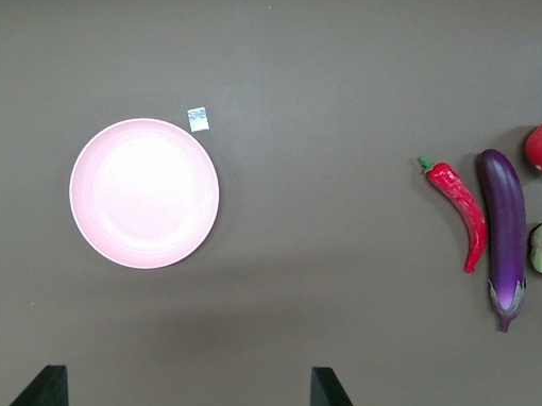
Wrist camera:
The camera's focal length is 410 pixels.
Prompt: Where does the pink plate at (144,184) sit laterally compared with the fingertips? In cm, please.
Response: Close to 8.9 cm left.

Prompt: how much further does the gripper need to advance to be level with the small white tag
In cm, please.
Response: That'd be 40.8 cm.

Prompt: Teleop check: in the wrist view, should I jog up or down to line up with the small white tag, and how far? In cm, please.
Response: Jog 16.3 cm up.

Prompt: How far away along the pointing direction is the pink plate from the gripper fingertips? In cm, please.
Response: 40.3 cm forward.

